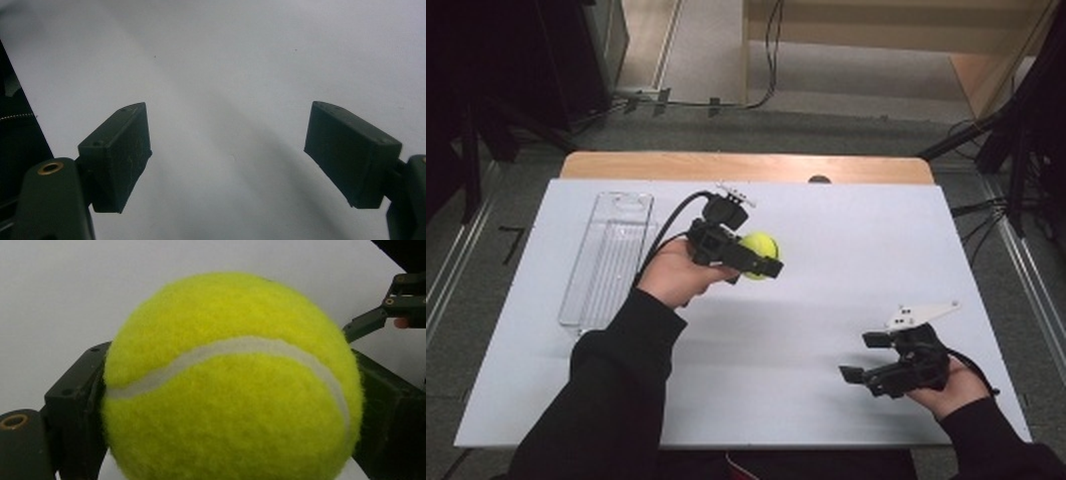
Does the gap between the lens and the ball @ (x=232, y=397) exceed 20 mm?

Yes.

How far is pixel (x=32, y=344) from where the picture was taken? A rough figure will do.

191 mm.

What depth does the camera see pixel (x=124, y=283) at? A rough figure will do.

235 mm.

